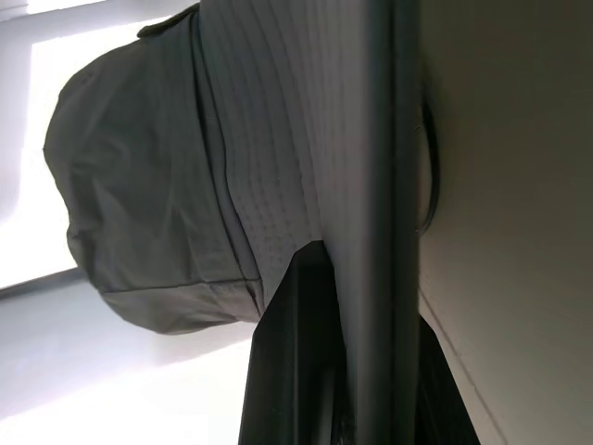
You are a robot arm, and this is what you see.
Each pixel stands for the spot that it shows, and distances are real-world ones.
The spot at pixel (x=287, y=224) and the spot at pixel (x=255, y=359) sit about 65 mm from each other.
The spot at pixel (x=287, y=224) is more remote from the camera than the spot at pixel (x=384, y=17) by 70 mm.
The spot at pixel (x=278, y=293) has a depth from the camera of 71 mm.
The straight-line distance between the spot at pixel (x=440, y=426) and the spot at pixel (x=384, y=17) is 64 mm.
